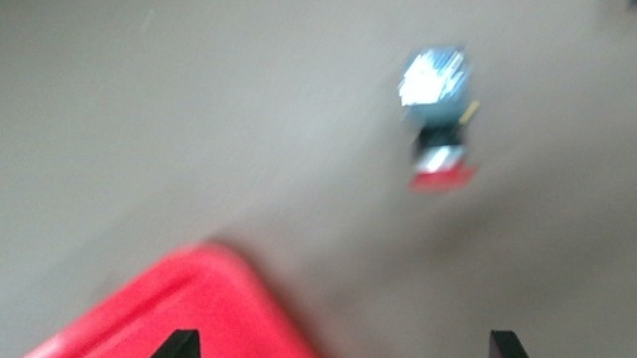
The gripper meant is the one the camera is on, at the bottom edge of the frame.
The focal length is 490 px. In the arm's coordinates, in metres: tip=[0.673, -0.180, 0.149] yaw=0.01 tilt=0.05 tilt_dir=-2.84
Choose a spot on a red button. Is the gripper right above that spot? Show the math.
Red button: pixel (437, 119)
Going straight down, the gripper lands at: (373, 227)
Gap right in the image ≈ 0.042 m
Gap up in the image ≈ 0.070 m
Image right, in the arm's axes = (cos(yaw), sin(yaw)) = (cos(0.01), sin(0.01)) = (1.000, 0.010)
Image up, in the arm's axes = (-sin(yaw), cos(yaw)) = (-0.010, 1.000)
Move = gap right × image right + gap up × image up = 0.042 × (1.000, 0.010) + 0.070 × (-0.010, 1.000) = (0.041, 0.070) m
Target = tip + move = (0.673, -0.180) + (0.041, 0.070) = (0.714, -0.110) m
Distance to move = √(0.041² + 0.070²) = 0.081 m
Lined up (within 0.02 m)? 0.081 ≥ 0.02, so no
